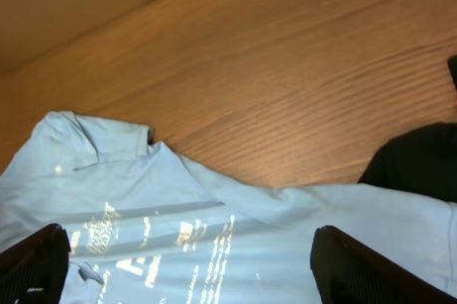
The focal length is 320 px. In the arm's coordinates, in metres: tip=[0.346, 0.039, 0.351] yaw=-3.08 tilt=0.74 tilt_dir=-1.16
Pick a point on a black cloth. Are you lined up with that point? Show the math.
Black cloth: pixel (444, 161)
Where the gripper would land, going straight down: (270, 216)
Gap right in the image ≈ 0.204 m
Gap up in the image ≈ 0.065 m
Image right, in the arm's axes = (cos(yaw), sin(yaw)) = (cos(-3.08), sin(-3.08)) = (-0.998, -0.062)
Image up, in the arm's axes = (-sin(yaw), cos(yaw)) = (0.062, -0.998)
Move = gap right * image right + gap up * image up = 0.204 * (-0.998, -0.062) + 0.065 * (0.062, -0.998) = (-0.200, -0.078) m
Target = tip + move = (0.346, 0.039) + (-0.200, -0.078) = (0.146, -0.039) m
Length of the move = sqrt((-0.200)^2 + (-0.078)^2) = 0.215 m
Lined up (within 0.02 m)? 0.215 >= 0.02, so no
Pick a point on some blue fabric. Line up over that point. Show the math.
Blue fabric: pixel (186, 236)
Where the gripper would land, going straight down: (270, 216)
Gap right in the image ≈ -0.118 m
Gap up in the image ≈ -0.029 m
Image right, in the arm's axes = (cos(yaw), sin(yaw)) = (cos(-3.08), sin(-3.08)) = (-0.998, -0.062)
Image up, in the arm's axes = (-sin(yaw), cos(yaw)) = (0.062, -0.998)
Move = gap right * image right + gap up * image up = -0.118 * (-0.998, -0.062) + (-0.029) * (0.062, -0.998) = (0.116, 0.036) m
Target = tip + move = (0.346, 0.039) + (0.116, 0.036) = (0.462, 0.075) m
Length of the move = sqrt(0.116^2 + 0.036^2) = 0.121 m
Already lined up (within 0.02 m)? 0.121 >= 0.02, so no
